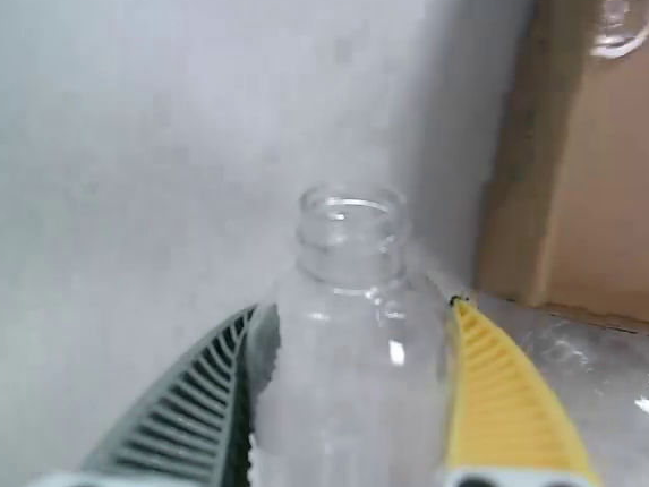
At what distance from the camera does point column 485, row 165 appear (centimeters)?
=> 20.0 centimeters
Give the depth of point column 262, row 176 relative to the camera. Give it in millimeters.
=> 197 millimeters
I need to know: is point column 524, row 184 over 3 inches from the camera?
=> yep
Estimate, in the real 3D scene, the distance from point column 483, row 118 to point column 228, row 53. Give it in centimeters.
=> 10.2 centimeters
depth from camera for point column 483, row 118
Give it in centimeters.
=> 20.1 centimeters
